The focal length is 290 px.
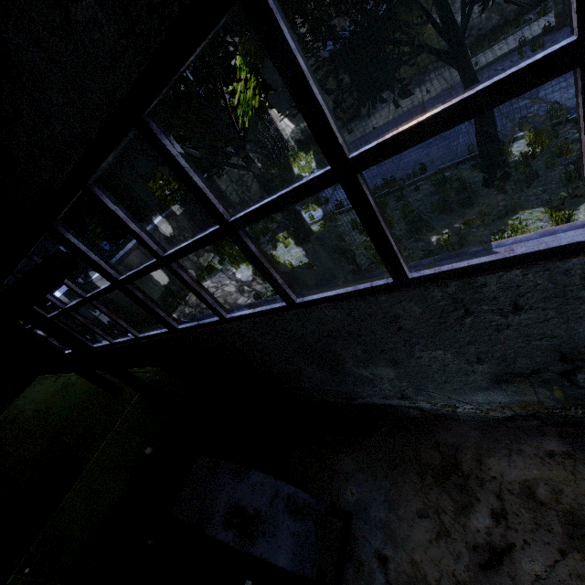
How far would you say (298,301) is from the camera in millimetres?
3410

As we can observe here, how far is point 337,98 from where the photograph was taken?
21.0 ft

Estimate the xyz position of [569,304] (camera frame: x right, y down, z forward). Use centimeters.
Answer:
(215, 10, 226)

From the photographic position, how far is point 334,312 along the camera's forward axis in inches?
128

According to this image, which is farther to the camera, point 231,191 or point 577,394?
point 231,191

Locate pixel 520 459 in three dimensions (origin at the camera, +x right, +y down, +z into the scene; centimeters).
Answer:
(268, 196, 344)

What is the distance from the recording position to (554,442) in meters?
3.37

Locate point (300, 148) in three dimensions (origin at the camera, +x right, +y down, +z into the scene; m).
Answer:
(0.67, -12.36, 25.11)

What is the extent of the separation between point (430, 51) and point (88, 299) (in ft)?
26.3

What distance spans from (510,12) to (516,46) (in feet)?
19.0

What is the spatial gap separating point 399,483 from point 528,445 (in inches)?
64.3

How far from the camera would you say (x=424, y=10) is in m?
6.16

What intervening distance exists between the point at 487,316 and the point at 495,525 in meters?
2.43

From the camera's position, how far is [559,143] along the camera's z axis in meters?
6.48

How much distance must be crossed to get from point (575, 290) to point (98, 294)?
6.15 meters

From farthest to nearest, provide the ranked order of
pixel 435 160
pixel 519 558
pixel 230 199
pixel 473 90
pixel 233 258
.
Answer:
1. pixel 230 199
2. pixel 233 258
3. pixel 435 160
4. pixel 519 558
5. pixel 473 90

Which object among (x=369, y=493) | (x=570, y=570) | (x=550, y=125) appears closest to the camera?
(x=570, y=570)

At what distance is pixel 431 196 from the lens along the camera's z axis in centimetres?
862

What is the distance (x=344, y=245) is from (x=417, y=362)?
21.6 feet

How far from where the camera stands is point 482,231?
6.48 m

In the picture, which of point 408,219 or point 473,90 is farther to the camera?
point 408,219

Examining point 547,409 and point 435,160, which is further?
point 435,160

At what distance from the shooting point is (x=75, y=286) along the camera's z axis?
5.22 meters
